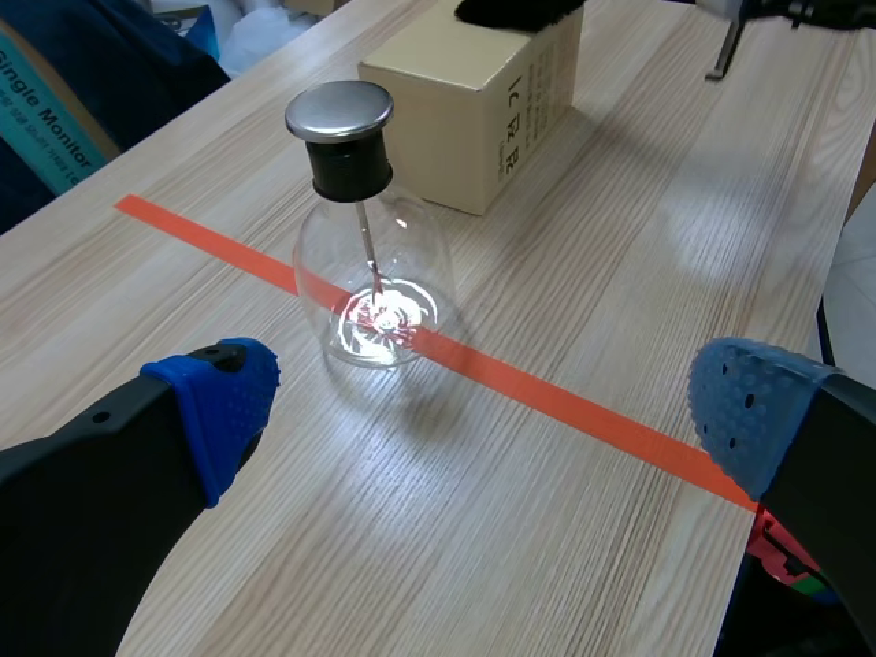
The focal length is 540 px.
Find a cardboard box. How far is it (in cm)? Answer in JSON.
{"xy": [479, 95], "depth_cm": 33.5}
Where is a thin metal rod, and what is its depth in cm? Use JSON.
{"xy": [360, 205], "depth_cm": 26.7}
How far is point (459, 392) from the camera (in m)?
0.323
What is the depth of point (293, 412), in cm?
32.6
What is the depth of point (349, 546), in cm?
27.5
